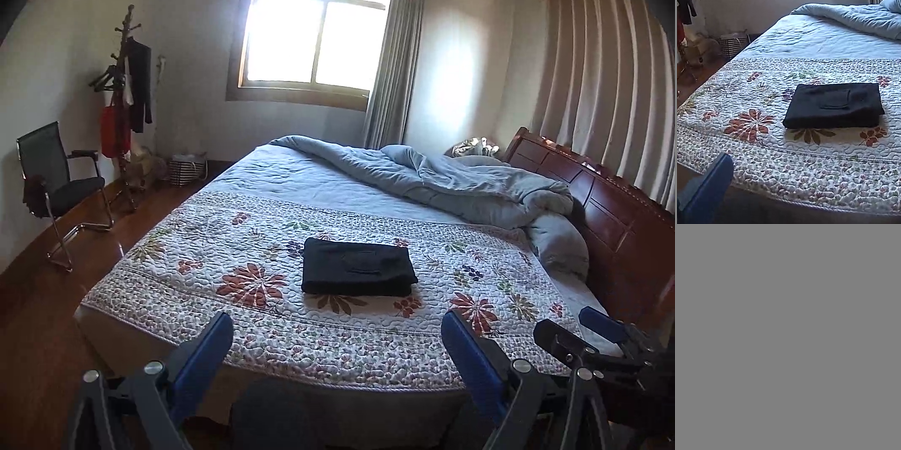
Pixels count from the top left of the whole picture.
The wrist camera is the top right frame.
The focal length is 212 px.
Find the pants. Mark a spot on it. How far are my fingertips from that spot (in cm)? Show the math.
Where the fingertips would meet: at (822, 155), depth ~ 12.9 cm
Pants: at (834, 105), depth ~ 68.3 cm
Forward = object depth - fingertip depth = 68.3 - 12.9 = 55.4 cm
Right of the fingertips ~ 4.5 cm
Down from the fingertips ~ -1.0 cm
Total distance = sqrt(forward**2 + right**2 + down**2) = sqrt(55.4**2 + 4.5**2 + (-1.0)**2) = 55.6 cm
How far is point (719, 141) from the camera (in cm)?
64.7
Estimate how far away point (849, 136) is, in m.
0.624
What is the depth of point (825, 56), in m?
1.171
